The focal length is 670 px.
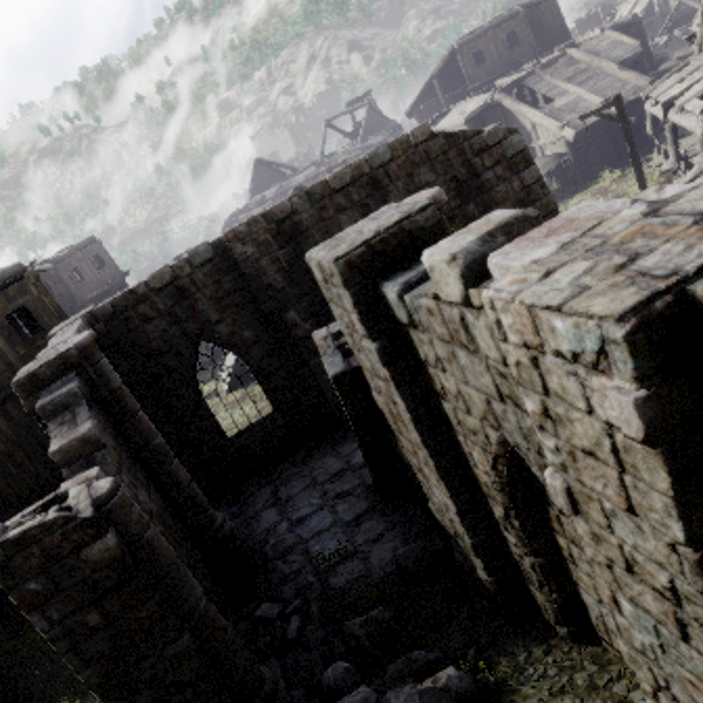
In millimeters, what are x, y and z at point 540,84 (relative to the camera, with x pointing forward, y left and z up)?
(39327, -10128, 14175)

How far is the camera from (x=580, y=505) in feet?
14.7

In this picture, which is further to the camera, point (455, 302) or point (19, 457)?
point (19, 457)

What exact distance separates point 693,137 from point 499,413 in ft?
108

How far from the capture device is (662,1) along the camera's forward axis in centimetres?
8818

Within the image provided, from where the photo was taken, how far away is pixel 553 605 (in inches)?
316

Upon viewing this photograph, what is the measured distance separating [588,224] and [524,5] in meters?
53.0

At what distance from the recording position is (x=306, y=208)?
17.6m

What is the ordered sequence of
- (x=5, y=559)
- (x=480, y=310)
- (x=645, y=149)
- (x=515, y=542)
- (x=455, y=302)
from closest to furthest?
1. (x=480, y=310)
2. (x=455, y=302)
3. (x=5, y=559)
4. (x=515, y=542)
5. (x=645, y=149)

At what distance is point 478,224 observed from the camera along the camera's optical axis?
5732 millimetres

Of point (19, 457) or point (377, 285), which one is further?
point (19, 457)

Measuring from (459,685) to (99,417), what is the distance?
7.47 metres

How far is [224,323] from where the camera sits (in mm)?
17458

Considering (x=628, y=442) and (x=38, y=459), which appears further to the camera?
(x=38, y=459)

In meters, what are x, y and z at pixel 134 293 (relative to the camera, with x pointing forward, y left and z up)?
(16.67, 5.44, 1.36)

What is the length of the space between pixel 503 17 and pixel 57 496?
4968 cm

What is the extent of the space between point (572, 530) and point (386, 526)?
682 centimetres

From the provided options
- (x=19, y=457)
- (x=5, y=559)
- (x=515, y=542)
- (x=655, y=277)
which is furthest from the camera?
(x=19, y=457)

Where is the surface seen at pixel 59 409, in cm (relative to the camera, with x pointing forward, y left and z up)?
(1117, 504, -103)

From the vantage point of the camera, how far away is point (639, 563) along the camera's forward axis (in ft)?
13.4

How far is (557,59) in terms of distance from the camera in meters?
40.3

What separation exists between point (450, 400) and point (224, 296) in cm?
1104

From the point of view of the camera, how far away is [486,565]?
8.72 meters
